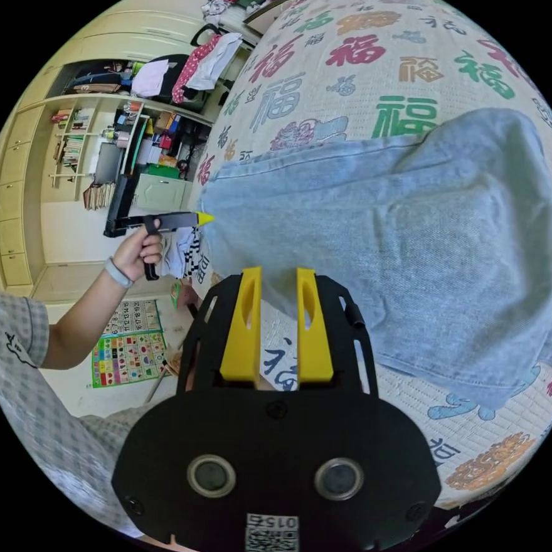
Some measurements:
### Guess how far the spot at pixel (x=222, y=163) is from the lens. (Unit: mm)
545 millimeters

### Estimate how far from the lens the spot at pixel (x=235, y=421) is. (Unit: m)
0.042 meters

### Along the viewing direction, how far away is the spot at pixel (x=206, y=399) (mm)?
47 millimeters

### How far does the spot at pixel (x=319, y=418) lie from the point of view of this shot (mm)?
43 millimeters

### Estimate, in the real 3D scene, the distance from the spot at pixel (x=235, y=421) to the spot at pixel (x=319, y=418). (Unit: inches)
1.0 inches

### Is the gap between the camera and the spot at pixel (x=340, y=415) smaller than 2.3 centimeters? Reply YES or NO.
NO

